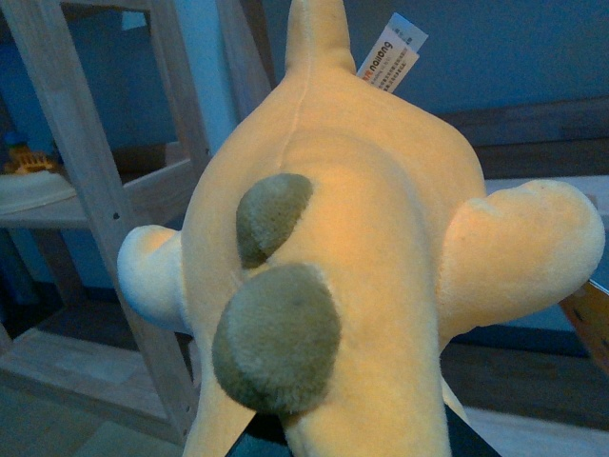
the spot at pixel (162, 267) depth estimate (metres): 0.142
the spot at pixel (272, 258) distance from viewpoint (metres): 0.070
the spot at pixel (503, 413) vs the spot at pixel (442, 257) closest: spot at pixel (442, 257)
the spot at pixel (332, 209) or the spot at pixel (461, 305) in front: spot at pixel (332, 209)
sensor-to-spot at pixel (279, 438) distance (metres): 0.064
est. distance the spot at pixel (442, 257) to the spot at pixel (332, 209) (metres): 0.055
